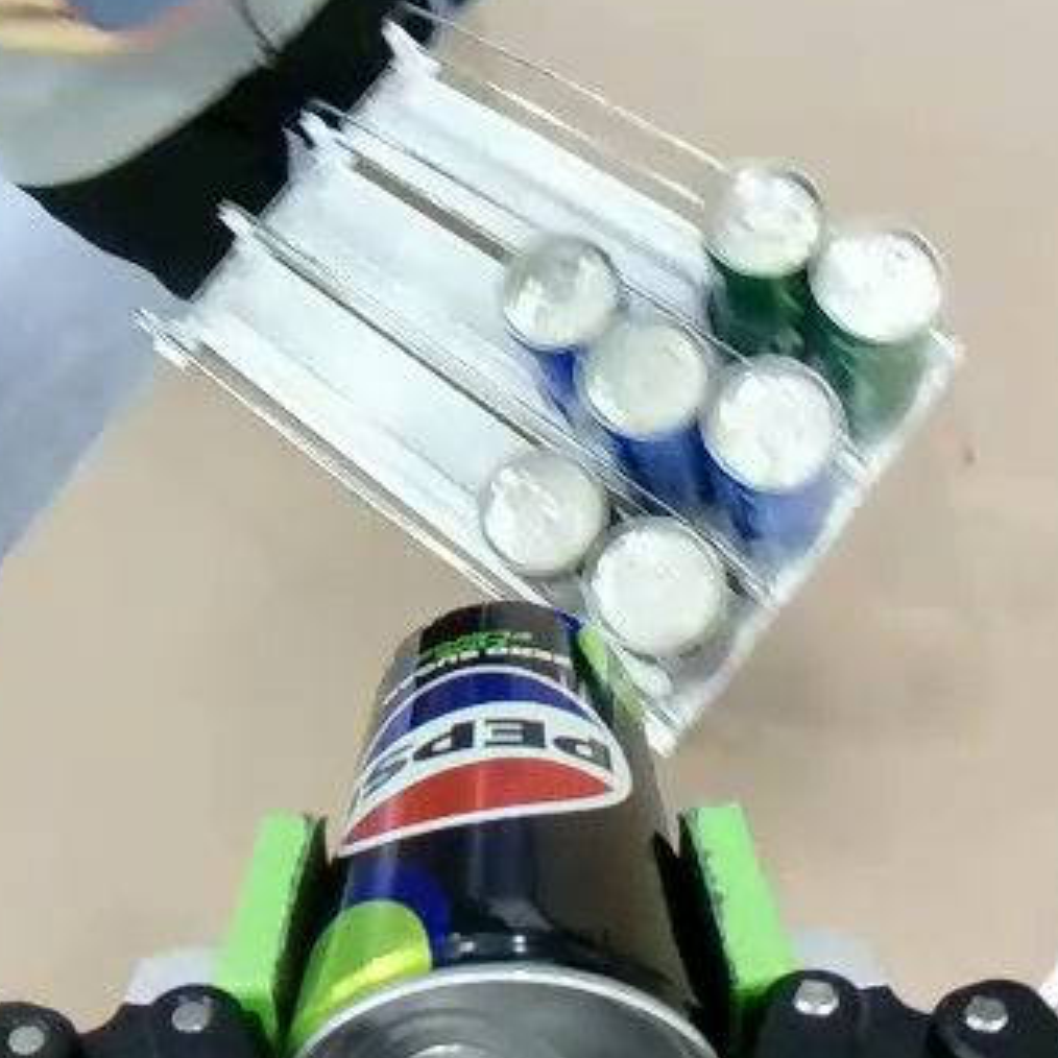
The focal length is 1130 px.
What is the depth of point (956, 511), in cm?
52.4
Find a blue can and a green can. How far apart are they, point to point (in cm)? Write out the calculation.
Blue can: at (771, 430), depth: about 41.0 cm
Green can: at (874, 280), depth: about 41.5 cm
Gap across the image: about 7.4 cm
Depth gap = 41.5 - 41.0 = 0.5 cm
Straight-line distance = sqrt(gap across the image^2 + depth gap^2) = sqrt(7.4^2 + 0.5^2) = 7.4 cm
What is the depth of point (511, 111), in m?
0.637
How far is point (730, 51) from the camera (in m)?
0.614
